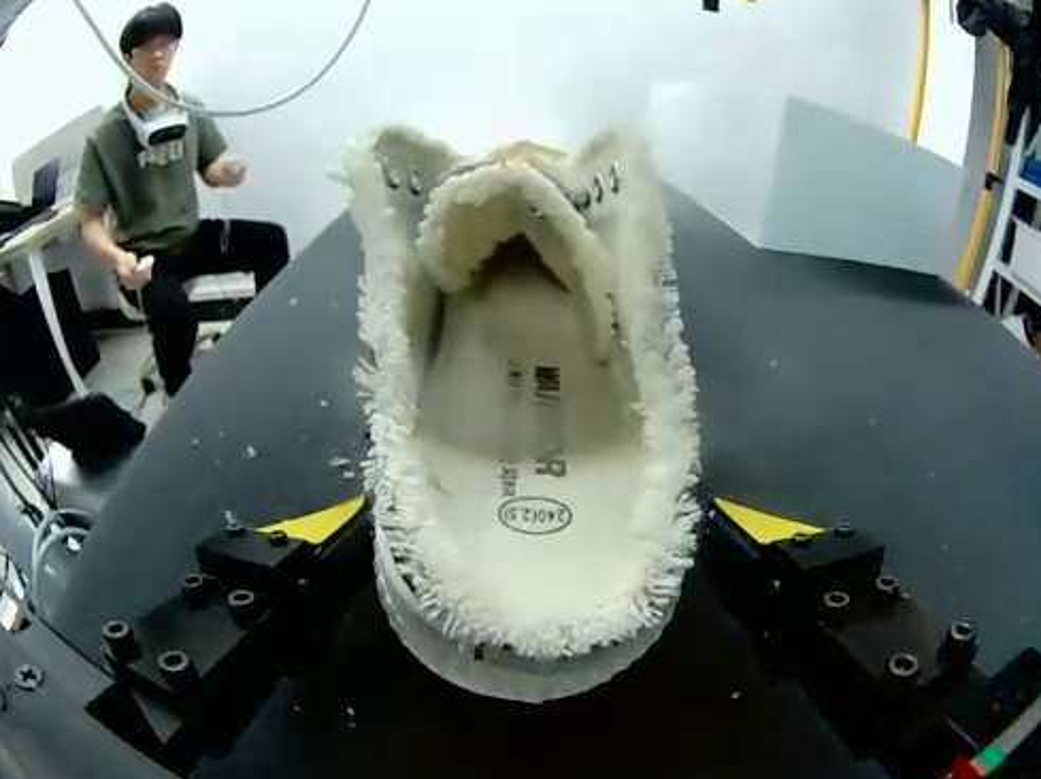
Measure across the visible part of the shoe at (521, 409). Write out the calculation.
True size ≈ 7.1 cm
Edge pixels: (367, 419), (694, 398)
Apparent size = √((694 − 367)² + (419 − 398)²) = 328 px
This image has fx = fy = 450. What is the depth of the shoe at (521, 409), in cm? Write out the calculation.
Distance from the camera = focal length × true size / apparent size = 450 × 7.1 / 328 = 9.7 cm
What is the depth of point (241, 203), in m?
1.319
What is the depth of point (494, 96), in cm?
126.3
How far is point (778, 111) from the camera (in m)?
0.300
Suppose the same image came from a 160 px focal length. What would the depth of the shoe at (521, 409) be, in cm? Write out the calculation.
Distance from the camera = focal length × true size / apparent size = 160 × 7.1 / 328 = 3.5 cm
